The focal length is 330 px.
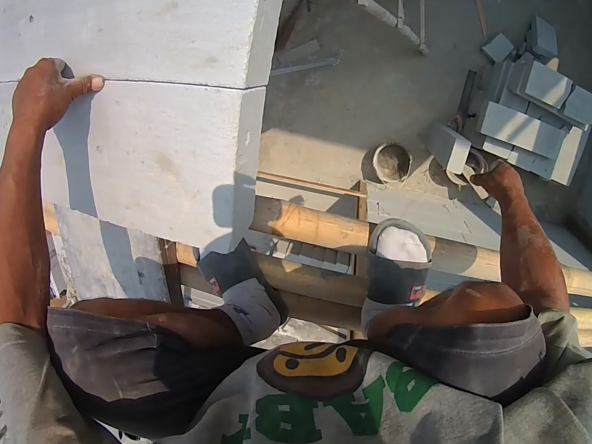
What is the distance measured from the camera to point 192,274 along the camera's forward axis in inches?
25.63

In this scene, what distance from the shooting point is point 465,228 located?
6.146ft

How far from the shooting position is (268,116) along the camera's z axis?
2364 mm

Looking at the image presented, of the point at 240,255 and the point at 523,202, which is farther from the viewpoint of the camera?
the point at 240,255

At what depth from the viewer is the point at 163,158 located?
1.172 feet

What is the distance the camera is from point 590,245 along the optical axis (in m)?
1.80

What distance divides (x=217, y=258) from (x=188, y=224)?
0.17 metres

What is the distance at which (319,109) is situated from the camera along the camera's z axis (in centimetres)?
224.7

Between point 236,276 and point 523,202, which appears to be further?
point 236,276

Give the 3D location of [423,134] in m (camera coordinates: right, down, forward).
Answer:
(0.921, -0.634, 2.178)

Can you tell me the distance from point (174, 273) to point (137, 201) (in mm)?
260

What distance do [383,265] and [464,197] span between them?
2.14m

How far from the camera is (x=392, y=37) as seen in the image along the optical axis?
1.91 meters

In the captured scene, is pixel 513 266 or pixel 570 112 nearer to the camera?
pixel 513 266

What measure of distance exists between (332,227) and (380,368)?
33.3cm

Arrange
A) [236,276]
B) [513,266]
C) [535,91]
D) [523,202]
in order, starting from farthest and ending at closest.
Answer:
1. [535,91]
2. [236,276]
3. [523,202]
4. [513,266]

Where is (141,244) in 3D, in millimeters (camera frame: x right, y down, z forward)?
(-288, 46, 557)

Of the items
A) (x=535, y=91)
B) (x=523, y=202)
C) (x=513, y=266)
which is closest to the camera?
(x=513, y=266)

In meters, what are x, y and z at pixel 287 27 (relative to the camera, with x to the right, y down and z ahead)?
(-0.100, -1.354, 2.005)

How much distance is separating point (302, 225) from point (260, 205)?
0.08m

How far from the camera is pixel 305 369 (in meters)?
0.26

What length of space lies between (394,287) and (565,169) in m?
2.15

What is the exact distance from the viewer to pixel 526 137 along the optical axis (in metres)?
1.56
